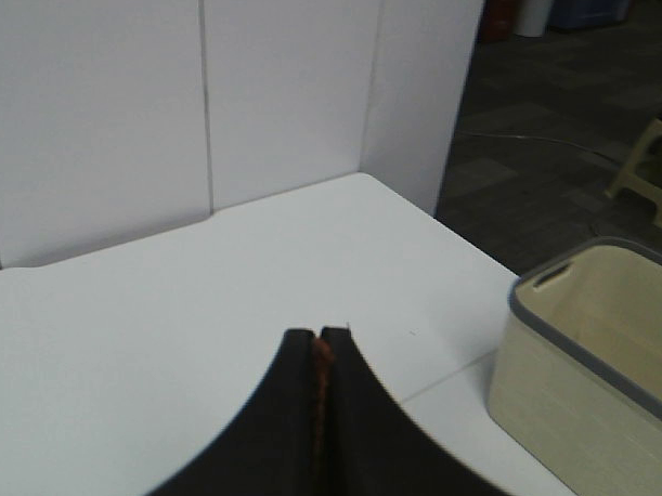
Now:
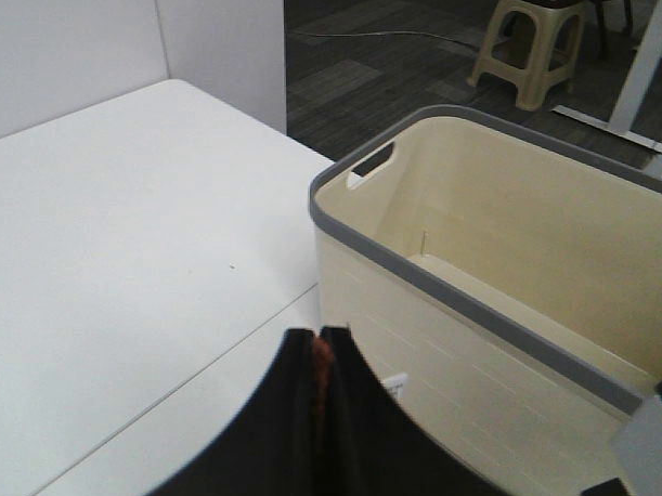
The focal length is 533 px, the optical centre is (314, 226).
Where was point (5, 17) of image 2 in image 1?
[265, 120]
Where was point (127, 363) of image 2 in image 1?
hidden
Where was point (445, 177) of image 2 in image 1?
[606, 292]
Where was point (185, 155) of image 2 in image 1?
[374, 236]
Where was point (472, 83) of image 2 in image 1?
[610, 196]
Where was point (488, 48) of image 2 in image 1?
[631, 165]
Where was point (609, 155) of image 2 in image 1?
out of view
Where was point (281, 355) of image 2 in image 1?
on the gripper
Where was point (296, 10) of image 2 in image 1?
hidden
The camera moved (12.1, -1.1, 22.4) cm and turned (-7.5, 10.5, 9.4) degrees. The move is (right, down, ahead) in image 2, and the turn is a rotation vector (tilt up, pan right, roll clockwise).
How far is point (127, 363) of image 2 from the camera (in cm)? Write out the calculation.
Match in image 1: hidden, so can't triangulate
Depth by eye ~ 57.0 cm
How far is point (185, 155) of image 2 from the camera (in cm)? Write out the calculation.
Match in image 1: (374, 236)
Lens distortion: small
Without the rotation = (374, 236) rotated by (7.5, -10.5, -9.4) degrees = (271, 164)
Disparity in x = 271 - 185 = 86 px
Pixels from centre = 271 - 314 = -43 px
Depth = (focal length * move right - pixels from centre * move ahead) / disparity = (533 * 12.1 - (-43) * 22.4) / 86 = (6449.3 - (-963.2)) / 86 = 7412.5 / 86 = 86.2 cm
